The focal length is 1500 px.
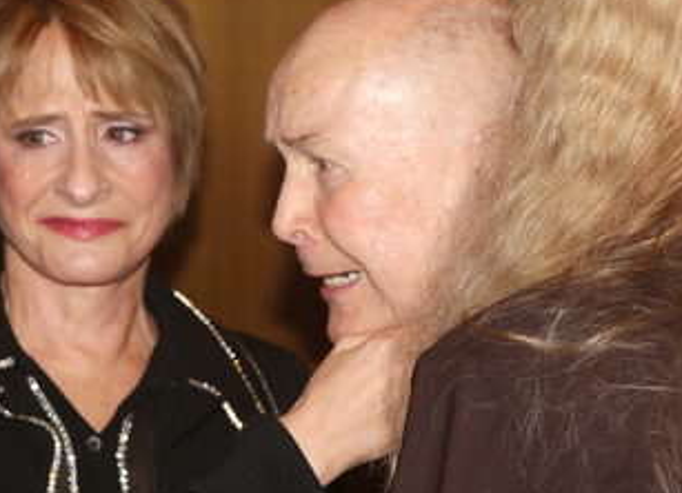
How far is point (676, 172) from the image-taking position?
4.68ft

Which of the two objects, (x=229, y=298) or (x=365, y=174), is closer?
(x=365, y=174)

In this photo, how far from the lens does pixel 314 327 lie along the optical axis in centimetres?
361

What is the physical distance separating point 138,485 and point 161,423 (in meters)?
0.12

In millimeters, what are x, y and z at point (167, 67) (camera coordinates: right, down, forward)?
(-285, -294, 2474)

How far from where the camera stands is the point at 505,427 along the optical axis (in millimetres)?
1335

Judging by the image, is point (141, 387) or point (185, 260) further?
point (185, 260)

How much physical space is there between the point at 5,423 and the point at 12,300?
0.88 feet

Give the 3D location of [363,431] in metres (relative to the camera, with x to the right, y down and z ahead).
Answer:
(0.03, 0.21, 1.72)

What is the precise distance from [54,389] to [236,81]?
131cm

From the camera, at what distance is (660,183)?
4.71 feet

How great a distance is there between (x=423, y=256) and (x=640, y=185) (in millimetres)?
527

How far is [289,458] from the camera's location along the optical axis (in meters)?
1.67

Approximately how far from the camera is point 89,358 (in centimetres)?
246

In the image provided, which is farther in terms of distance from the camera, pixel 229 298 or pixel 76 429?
pixel 229 298

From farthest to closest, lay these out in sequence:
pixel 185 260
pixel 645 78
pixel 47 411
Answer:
pixel 185 260
pixel 47 411
pixel 645 78

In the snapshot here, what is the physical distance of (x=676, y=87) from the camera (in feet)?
4.75

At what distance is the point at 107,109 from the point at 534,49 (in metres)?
1.03

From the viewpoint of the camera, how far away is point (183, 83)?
8.21 feet

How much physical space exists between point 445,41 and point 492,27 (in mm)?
67

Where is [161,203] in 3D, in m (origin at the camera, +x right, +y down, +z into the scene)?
(-0.30, -0.07, 2.50)

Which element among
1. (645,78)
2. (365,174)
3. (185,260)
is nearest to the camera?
(645,78)

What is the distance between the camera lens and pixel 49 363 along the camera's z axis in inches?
95.4
